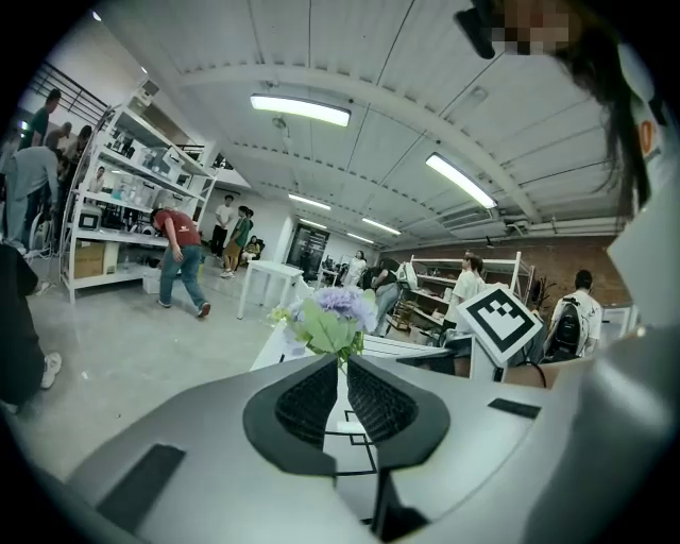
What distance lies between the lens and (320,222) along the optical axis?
15.844 ft

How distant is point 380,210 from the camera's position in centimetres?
433.3

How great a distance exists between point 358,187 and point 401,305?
320.7 cm

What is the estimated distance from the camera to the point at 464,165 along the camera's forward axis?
1.654 metres

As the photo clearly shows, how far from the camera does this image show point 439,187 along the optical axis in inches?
94.71

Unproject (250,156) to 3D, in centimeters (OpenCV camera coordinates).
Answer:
(-212.8, -270.1, 291.0)

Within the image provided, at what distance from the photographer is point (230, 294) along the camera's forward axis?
2.410 meters

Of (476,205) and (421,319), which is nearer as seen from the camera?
(476,205)

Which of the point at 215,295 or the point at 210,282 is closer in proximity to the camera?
the point at 215,295

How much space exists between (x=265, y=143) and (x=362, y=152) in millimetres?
2006

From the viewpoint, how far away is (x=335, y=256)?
4.994m

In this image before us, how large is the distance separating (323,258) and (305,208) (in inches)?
65.76

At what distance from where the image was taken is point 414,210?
3610 mm

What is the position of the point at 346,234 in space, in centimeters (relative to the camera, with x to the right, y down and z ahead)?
(13.1, -124.0, 493.6)

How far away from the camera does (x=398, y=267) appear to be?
2.144 m

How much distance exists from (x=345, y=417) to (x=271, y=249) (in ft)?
16.634

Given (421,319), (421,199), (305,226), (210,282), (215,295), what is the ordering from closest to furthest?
(215,295), (210,282), (421,199), (421,319), (305,226)
